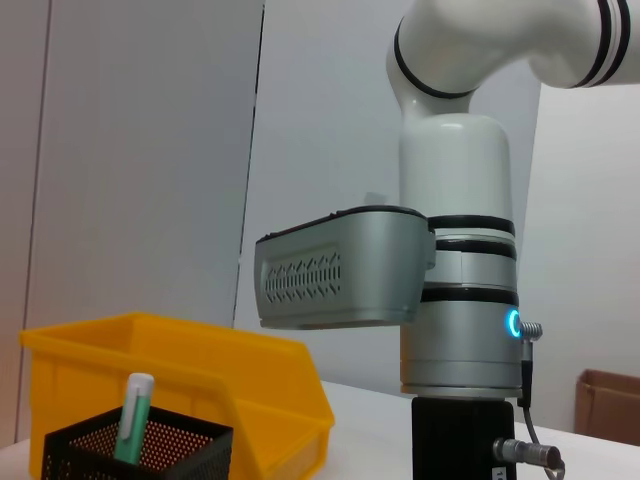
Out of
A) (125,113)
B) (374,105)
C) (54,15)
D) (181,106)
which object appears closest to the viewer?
(54,15)

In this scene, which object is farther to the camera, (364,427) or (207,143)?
(207,143)

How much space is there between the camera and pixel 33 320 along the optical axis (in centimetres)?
56.2

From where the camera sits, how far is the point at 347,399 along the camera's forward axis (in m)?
0.78

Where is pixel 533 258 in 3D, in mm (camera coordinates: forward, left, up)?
(2565, -921, -64)

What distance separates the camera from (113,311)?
665mm

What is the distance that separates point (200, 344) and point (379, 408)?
289 mm

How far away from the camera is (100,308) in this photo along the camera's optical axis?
645 millimetres

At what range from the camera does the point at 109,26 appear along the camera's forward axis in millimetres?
616

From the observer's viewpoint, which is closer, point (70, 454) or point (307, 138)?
point (70, 454)

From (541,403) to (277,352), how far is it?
2337mm

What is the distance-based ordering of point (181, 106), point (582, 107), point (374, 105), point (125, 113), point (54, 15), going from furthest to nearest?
point (582, 107) > point (374, 105) > point (181, 106) > point (125, 113) > point (54, 15)

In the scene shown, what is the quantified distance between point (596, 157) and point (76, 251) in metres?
2.34

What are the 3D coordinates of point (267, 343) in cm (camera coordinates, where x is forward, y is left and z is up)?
(54.1, 4.1, -8.9)

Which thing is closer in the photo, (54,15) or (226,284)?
(54,15)

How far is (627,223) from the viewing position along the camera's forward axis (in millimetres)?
2453

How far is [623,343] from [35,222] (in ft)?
8.12

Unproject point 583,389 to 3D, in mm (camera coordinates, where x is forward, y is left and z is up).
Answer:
(2419, -1061, -576)

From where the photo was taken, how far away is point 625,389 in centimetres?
240.4

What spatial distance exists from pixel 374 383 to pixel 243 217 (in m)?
0.31

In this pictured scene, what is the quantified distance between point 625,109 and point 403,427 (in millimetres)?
2200

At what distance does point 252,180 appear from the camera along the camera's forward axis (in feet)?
3.03

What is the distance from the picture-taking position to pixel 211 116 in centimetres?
81.1
